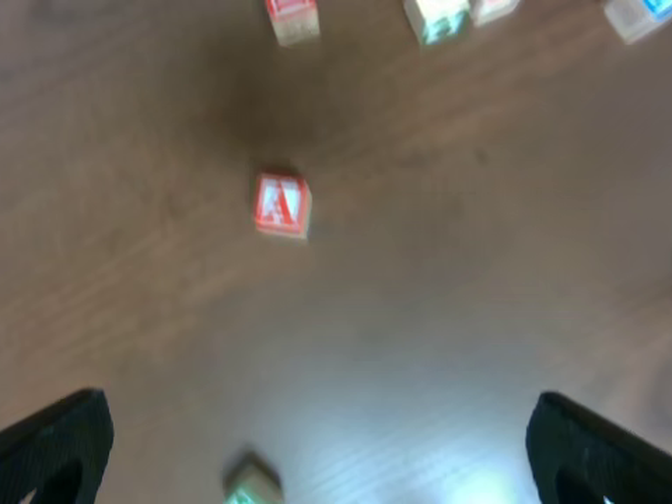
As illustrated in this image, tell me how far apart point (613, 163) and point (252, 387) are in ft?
0.927

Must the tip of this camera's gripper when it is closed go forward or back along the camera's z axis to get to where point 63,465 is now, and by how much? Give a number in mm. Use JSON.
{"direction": "back", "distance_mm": 18}

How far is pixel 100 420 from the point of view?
9.0 centimetres

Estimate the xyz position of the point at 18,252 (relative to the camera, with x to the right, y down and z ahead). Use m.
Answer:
(-0.227, 0.001, 0.312)

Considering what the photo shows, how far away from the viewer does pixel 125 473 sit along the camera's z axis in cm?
30.3

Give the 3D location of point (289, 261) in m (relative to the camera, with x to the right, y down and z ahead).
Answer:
(-0.032, 0.006, 0.308)

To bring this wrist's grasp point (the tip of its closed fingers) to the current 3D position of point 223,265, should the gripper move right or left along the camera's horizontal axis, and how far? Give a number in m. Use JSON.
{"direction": "left", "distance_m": 0.072}

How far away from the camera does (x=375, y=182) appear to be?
0.309 metres

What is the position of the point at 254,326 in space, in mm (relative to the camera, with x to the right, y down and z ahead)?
(-56, 51, 306)

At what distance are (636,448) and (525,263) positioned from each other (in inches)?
9.79

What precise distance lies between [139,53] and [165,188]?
10.0cm

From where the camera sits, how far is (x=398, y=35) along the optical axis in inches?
12.36

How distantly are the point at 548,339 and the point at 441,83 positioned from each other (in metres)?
0.184

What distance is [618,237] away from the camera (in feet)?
0.999

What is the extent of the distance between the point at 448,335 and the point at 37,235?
0.295 metres

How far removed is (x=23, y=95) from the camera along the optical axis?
1.042 ft

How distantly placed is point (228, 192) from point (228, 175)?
12 millimetres

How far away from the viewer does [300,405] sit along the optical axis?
303 mm

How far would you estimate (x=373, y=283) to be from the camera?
306 millimetres

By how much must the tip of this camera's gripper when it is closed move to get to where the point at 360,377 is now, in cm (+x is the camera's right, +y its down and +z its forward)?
(2.1, 4.9, 20.8)

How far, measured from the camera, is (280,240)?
12.15 inches

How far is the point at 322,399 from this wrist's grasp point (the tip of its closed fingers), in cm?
21.8
